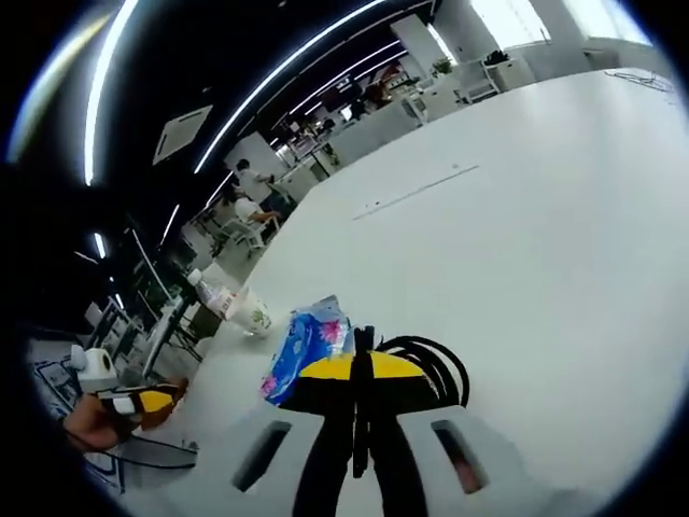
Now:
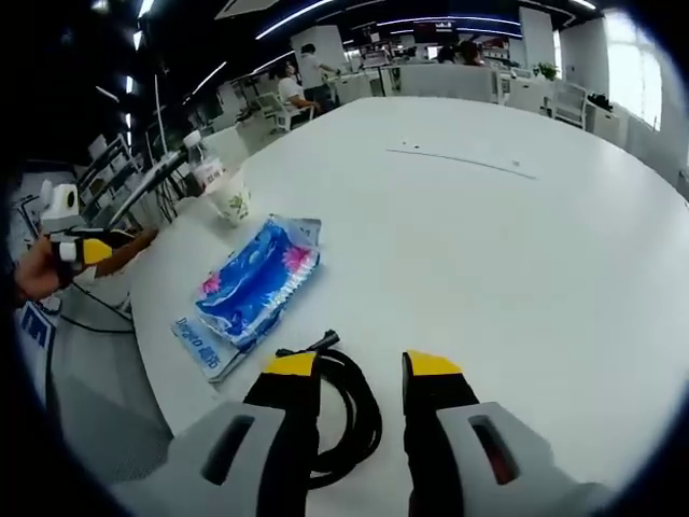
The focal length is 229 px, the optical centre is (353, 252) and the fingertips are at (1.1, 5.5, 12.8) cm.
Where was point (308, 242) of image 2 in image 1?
[335, 313]
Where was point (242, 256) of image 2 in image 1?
[285, 353]
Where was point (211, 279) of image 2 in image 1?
[267, 381]
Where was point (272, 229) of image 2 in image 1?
[302, 318]
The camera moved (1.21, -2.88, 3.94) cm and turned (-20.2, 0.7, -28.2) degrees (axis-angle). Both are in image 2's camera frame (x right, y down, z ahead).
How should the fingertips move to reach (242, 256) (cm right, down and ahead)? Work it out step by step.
Match in image 1: (285, 353)
Lens distortion: too large to triangulate
Depth ≈ 25.8 cm
Right of the camera ≈ -13.7 cm
Down from the camera ≈ 0.5 cm
Offset = (right, down, depth) − fingertips = (-13.7, 0.5, 25.8) − (1.1, 5.5, 12.8) = (-14.8, -5.0, 13.0) cm
Between the fingers? no
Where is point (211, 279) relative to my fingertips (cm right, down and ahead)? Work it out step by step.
Match in image 1: (267, 381)
Lens distortion: too large to triangulate
Depth ≈ 23.9 cm
Right of the camera ≈ -17.4 cm
Down from the camera ≈ 3.3 cm
Offset = (right, down, depth) − fingertips = (-17.4, 3.3, 23.9) − (1.1, 5.5, 12.8) = (-18.5, -2.2, 11.1) cm
Between the fingers? no
